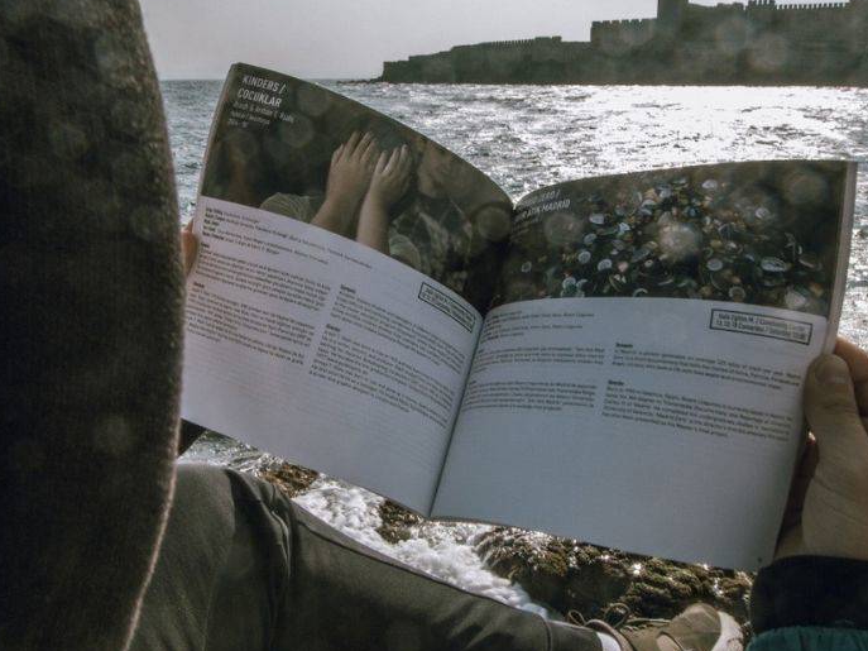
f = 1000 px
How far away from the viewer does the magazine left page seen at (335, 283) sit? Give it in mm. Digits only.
558

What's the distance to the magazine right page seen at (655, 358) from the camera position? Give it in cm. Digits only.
51

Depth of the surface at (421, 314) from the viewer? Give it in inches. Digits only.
22

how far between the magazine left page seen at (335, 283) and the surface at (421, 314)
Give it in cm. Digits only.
5

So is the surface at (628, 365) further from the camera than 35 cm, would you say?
Yes.

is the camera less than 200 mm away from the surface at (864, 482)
No.

